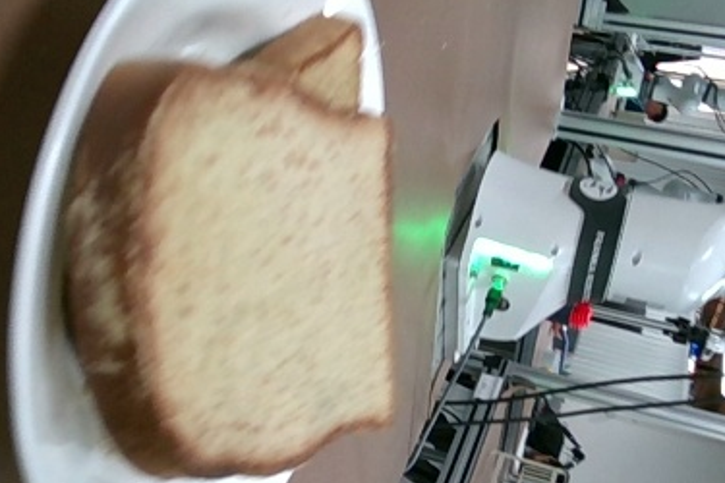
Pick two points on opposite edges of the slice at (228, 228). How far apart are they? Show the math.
Real span ~ 9.9 cm
Opposite edges: (227, 69), (231, 475)
Span in the image = sqrt((231 - 227)**2 + (475 - 69)**2) = 406 px
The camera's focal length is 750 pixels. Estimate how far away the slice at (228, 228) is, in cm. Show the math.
Depth = focal length * real span / span in the image = 750 * 9.9 / 406 = 18.3 cm
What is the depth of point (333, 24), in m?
0.253
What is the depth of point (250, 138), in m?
0.187
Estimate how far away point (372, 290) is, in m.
0.256
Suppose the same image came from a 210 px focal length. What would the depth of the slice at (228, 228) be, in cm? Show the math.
Depth = focal length * real span / span in the image = 210 * 9.9 / 406 = 5.1 cm
